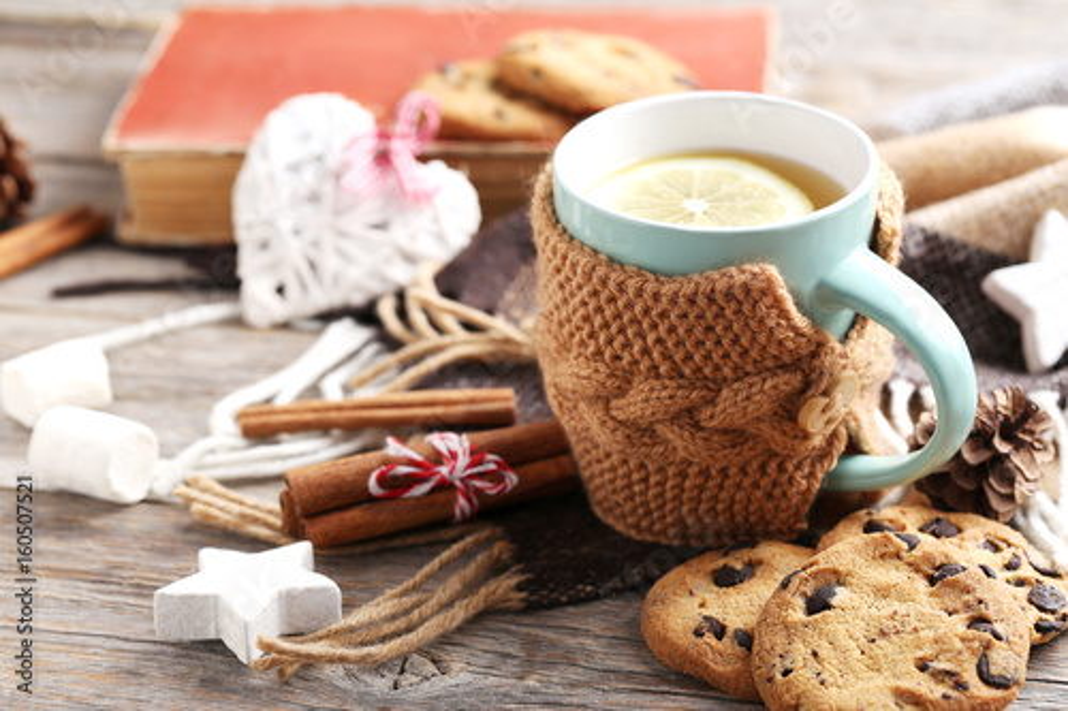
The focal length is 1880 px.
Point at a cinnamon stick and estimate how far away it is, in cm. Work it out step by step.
Pixel: (362, 466)
Edge pixels: (280, 498), (564, 434)
Span in pixels = √((564 - 280)² + (498 - 434)²) = 291 px
Real span ≈ 8.1 cm
Distance from the camera = focal length × real span / span in pixels = 1880 × 8.1 / 291 = 52.3 cm
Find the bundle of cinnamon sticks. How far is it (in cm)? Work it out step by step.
Pixel: (370, 517)
Edge pixels: (283, 515), (569, 455)
Span in pixels = √((569 - 283)² + (515 - 455)²) = 292 px
Real span ≈ 8.1 cm
Distance from the camera = focal length × real span / span in pixels = 1880 × 8.1 / 292 = 52.2 cm
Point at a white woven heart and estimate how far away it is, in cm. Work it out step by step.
Pixel: (332, 220)
Edge pixels: (233, 212), (477, 225)
Span in pixels = √((477 - 233)² + (225 - 212)²) = 244 px
Real span ≈ 8.0 cm
Distance from the camera = focal length × real span / span in pixels = 1880 × 8.0 / 244 = 61.6 cm
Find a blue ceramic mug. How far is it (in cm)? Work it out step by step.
Pixel: (789, 246)
Edge pixels: (609, 109), (972, 400)
Span in pixels = √((972 - 609)² + (400 - 109)²) = 465 px
Real span ≈ 11.7 cm
Distance from the camera = focal length × real span / span in pixels = 1880 × 11.7 / 465 = 47.3 cm
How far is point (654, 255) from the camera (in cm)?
46.6
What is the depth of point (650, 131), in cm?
51.5
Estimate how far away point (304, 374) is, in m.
0.593
